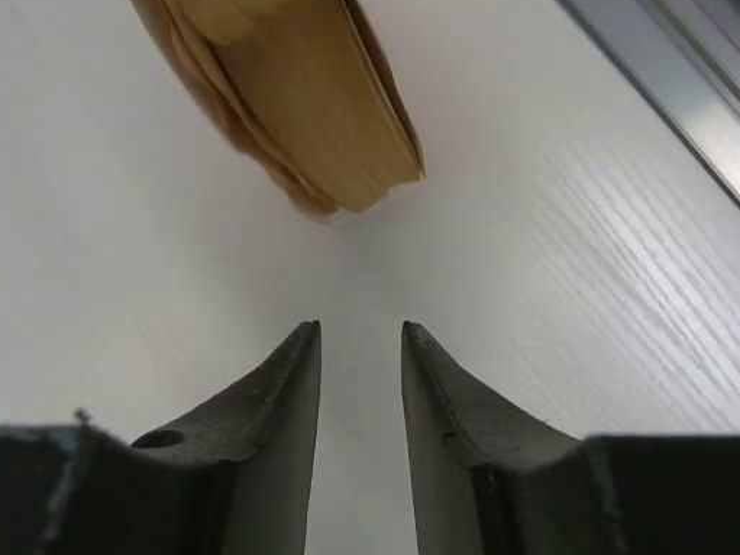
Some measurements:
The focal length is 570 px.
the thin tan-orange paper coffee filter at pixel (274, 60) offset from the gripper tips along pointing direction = 0.10 m
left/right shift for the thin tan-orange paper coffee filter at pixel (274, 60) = Left by 0.03 m
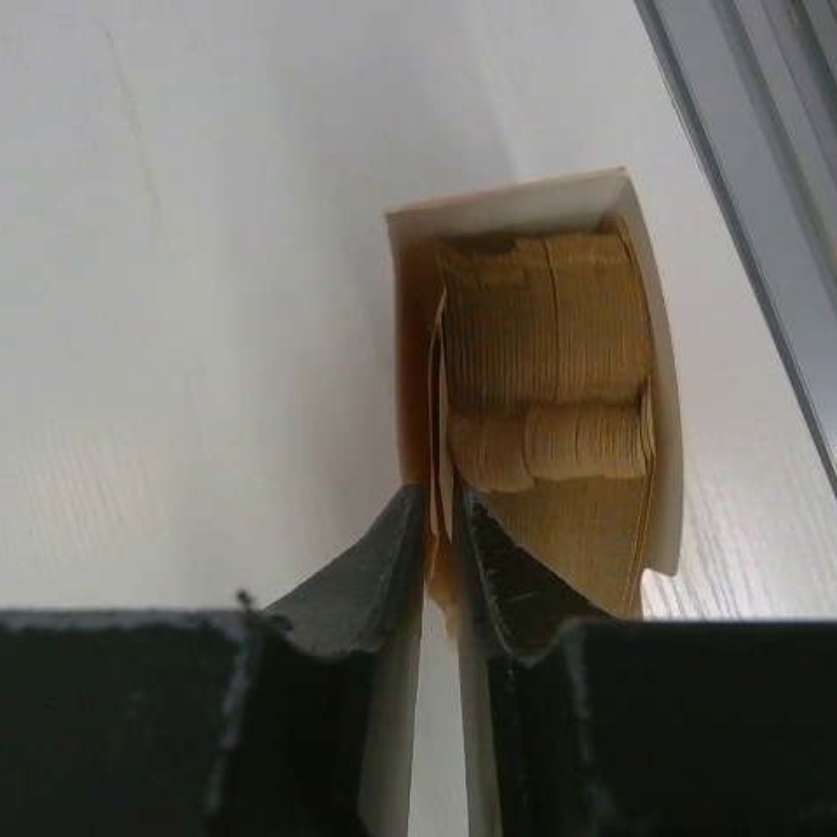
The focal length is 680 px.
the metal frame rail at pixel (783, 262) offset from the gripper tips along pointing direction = 0.14 m
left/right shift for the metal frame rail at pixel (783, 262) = Right by 0.14 m
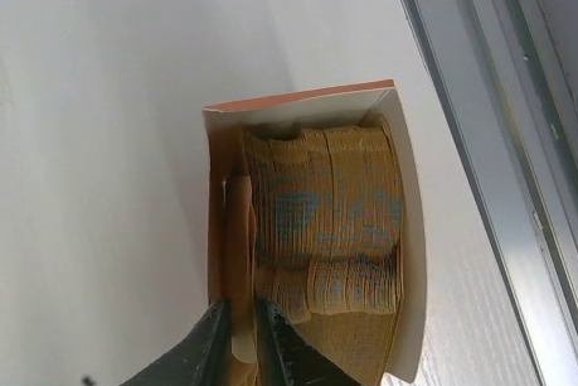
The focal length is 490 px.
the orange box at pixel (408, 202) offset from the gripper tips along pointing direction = 0.02 m
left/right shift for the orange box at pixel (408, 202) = Right by 0.05 m
